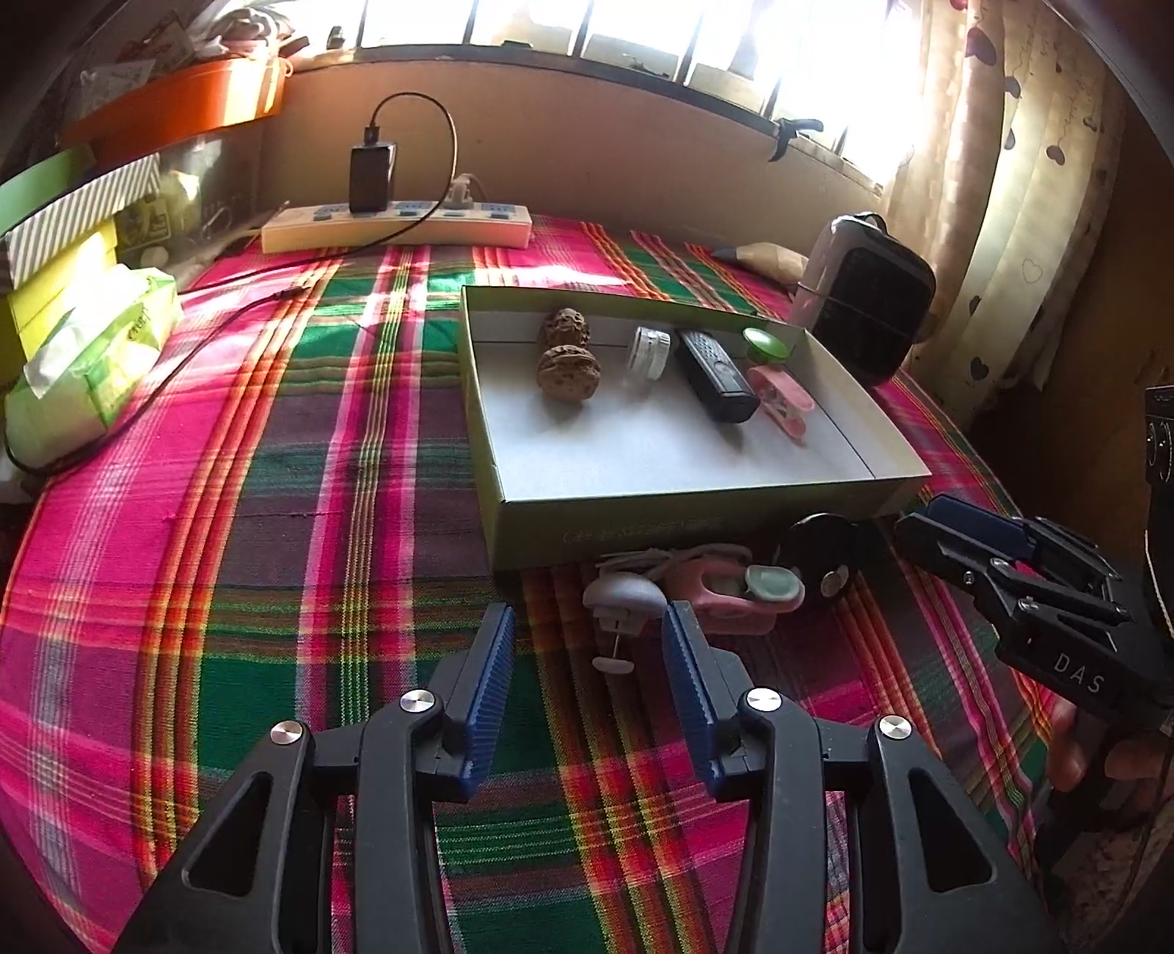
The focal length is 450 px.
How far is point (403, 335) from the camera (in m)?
0.226
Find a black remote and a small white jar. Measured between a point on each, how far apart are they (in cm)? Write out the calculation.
Black remote: pixel (716, 376), depth: about 22.3 cm
Small white jar: pixel (650, 353), depth: about 22.6 cm
Difference across the image: about 3.7 cm
Depth difference = 22.6 - 22.3 = 0.3 cm
Distance = sqrt(difference across the image^2 + depth difference^2) = sqrt(3.7^2 + 0.3^2) = 3.7 cm
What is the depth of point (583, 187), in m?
0.484
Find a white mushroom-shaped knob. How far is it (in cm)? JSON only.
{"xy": [624, 599], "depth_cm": 12.5}
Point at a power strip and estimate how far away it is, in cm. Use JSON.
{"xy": [394, 219], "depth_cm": 30.7}
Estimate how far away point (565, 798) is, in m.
0.105
